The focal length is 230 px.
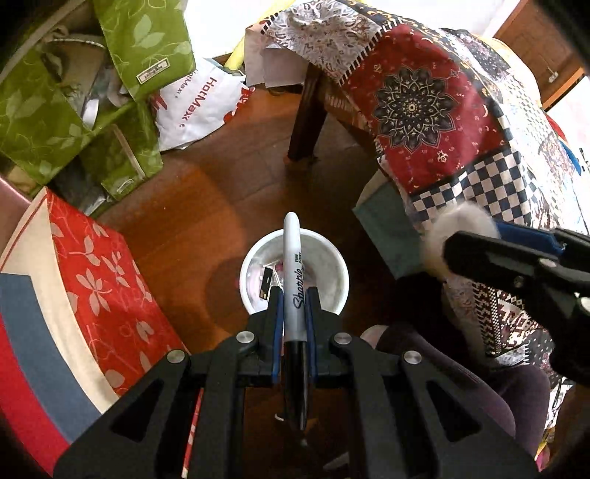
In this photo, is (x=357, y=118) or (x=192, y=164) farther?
(x=192, y=164)

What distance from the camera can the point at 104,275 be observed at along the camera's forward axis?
0.988 feet

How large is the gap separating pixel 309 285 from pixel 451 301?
12.48 inches

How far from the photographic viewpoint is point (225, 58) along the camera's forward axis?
0.683 meters

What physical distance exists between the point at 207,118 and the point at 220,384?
701 mm

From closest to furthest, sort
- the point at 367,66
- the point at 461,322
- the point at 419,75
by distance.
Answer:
the point at 419,75, the point at 367,66, the point at 461,322

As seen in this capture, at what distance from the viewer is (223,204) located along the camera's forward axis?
23.08 inches

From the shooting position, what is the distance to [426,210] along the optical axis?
25.8 centimetres

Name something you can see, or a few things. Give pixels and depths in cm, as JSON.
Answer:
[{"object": "patchwork cloth", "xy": [442, 110], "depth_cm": 18.9}, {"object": "brown wood floor", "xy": [207, 206], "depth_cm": 57.7}, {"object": "white bin", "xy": [332, 290], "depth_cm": 42.5}, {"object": "whitish roll", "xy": [449, 228], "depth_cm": 8.7}, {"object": "Sharpie marker", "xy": [294, 272], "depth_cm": 12.5}]

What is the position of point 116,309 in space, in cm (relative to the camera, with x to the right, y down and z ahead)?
(-31.0, 12.5, 28.6)

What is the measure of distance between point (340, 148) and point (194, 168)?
47.2cm

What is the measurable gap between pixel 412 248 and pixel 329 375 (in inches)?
21.28

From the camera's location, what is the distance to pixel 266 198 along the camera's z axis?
612mm

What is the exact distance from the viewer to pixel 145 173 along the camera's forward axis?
52.7 cm

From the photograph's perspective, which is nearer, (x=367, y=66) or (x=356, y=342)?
(x=356, y=342)

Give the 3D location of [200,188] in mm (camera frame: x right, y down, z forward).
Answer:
(-270, -140, 588)

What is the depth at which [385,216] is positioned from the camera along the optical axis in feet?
1.800

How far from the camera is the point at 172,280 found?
51.0 cm
